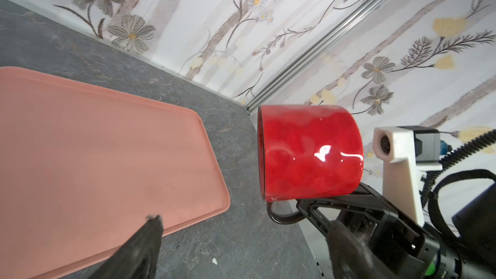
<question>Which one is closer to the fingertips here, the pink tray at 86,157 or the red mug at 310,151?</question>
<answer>The red mug is the closer one.</answer>
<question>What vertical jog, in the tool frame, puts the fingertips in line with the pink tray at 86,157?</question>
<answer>Go 9.3 cm down.</answer>
